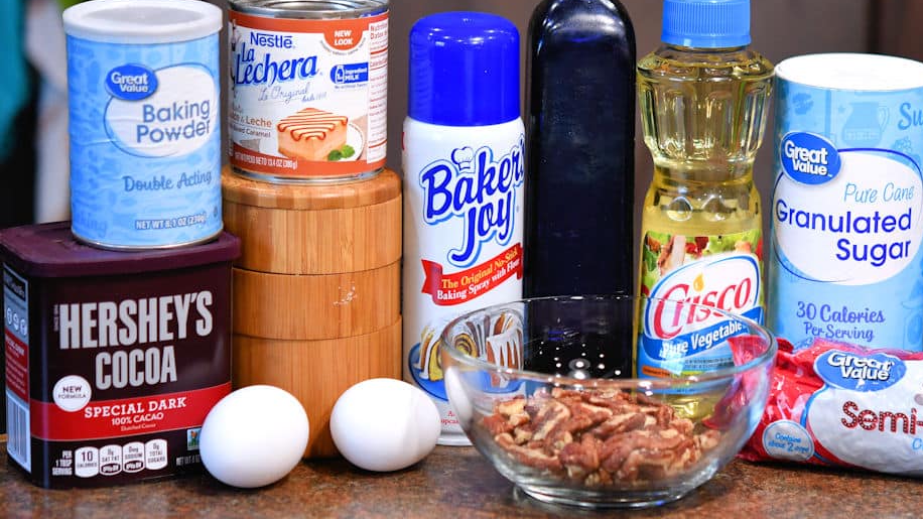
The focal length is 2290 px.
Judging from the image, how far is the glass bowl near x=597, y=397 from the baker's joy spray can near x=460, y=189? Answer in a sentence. The 3D distance between the glass bowl near x=597, y=397 and the baker's joy spray can near x=460, y=189 comes to 0.122 m.
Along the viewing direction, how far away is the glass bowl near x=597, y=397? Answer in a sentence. Relative to the camera, the glass bowl near x=597, y=397 sits at a depth of 1.001 m.
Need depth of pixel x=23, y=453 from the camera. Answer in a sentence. The camera sees pixel x=23, y=453 at a depth of 1.023 m.
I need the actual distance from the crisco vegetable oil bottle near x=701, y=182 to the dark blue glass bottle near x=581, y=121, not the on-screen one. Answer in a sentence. The estimated distance from the dark blue glass bottle near x=581, y=121 to the crisco vegetable oil bottle near x=701, y=182 is 0.065 m.
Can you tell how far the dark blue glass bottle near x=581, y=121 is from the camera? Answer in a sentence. Along the camera's viewing axis, the dark blue glass bottle near x=581, y=121 is 1.080 m out.
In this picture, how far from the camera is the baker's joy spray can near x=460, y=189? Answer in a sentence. As far as I can tell, the baker's joy spray can near x=460, y=189 is 1.052 m from the camera.
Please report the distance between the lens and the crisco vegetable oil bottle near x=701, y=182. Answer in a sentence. The range from the camera to the crisco vegetable oil bottle near x=701, y=182 is 1.091 m.
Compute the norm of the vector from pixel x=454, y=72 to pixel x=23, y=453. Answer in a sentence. The actual distance between pixel x=454, y=72 and pixel x=23, y=453 is close to 0.258 m.
